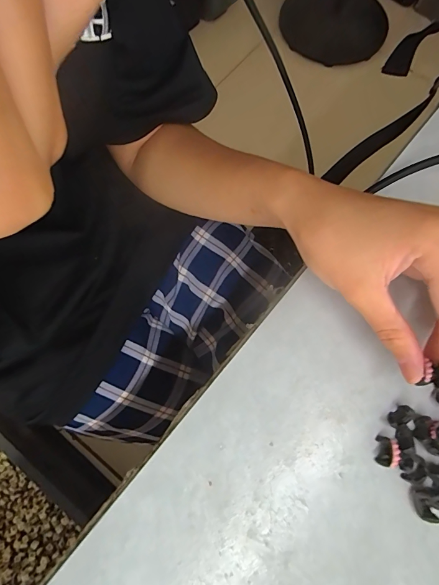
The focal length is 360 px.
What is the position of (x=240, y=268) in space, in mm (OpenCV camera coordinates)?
(21, -24, 364)

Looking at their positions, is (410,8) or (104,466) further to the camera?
(410,8)

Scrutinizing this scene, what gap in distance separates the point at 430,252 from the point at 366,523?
0.150 metres

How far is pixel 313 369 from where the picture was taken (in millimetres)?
219

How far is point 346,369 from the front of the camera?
21.8 centimetres

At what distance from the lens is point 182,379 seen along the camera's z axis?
1.256ft

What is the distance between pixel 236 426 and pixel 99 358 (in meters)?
0.194

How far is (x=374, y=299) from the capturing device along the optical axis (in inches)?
7.66

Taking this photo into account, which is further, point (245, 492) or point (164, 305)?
point (164, 305)

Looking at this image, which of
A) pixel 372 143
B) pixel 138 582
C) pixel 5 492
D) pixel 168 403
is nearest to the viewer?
pixel 138 582

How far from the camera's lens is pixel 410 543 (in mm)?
195

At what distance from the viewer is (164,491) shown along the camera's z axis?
202 millimetres

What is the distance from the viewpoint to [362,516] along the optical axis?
7.81 inches

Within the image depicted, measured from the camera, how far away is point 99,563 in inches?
7.47

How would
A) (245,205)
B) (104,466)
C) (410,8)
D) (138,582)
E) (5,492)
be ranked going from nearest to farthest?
(138,582) → (245,205) → (5,492) → (104,466) → (410,8)

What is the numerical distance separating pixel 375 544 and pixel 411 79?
4.792 feet

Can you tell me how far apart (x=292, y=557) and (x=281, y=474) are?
0.041m

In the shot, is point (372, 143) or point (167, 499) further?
point (372, 143)

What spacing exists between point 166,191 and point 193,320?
0.129 meters

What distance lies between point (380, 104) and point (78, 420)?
4.840 ft

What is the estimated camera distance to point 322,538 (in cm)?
19.6

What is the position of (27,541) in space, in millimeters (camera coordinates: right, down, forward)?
(-382, 496, 714)

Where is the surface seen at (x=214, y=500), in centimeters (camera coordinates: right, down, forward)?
(-0.3, 11.7, 20.0)
